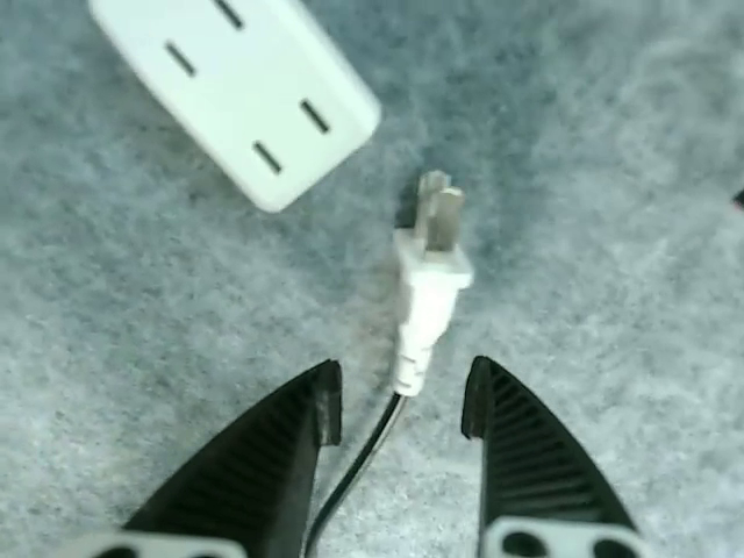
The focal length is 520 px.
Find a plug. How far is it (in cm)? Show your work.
Location: (435, 266)
Edge pixels: (401, 283), (470, 283)
Apparent size = 470 - 401 = 69 px
Real size ~ 1.5 cm
Distance = focal length * real size / apparent size = 520 * 1.5 / 69 = 11.3 cm
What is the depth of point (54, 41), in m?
0.106
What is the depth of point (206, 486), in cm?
8.6
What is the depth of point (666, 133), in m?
0.111
